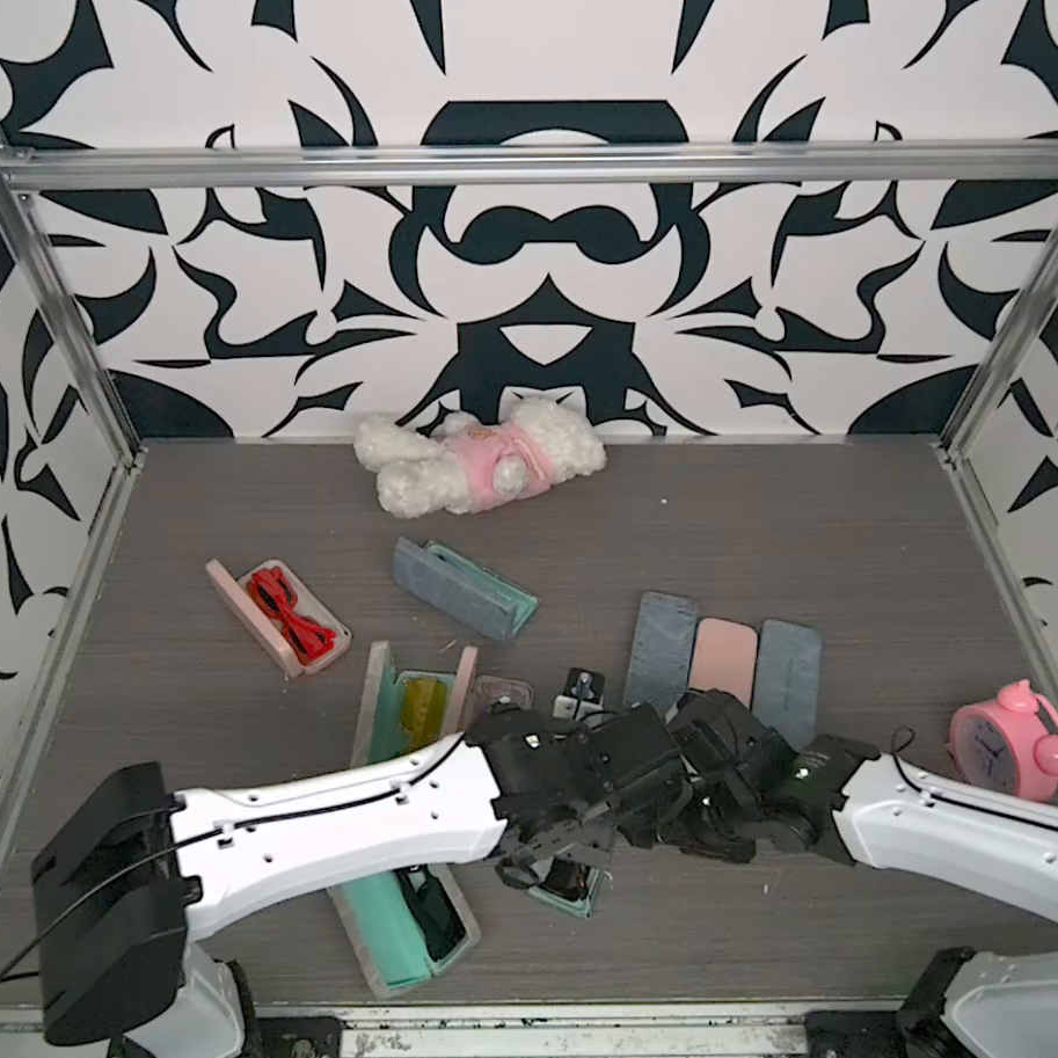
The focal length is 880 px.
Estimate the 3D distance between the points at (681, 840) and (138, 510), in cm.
83.0
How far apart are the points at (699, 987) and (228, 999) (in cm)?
42.6
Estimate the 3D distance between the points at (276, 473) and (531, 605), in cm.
44.3
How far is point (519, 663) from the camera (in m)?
1.028
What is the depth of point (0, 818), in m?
0.944
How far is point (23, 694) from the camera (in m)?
1.028
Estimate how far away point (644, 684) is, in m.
0.956
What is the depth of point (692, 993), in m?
0.792
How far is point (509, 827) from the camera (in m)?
0.510
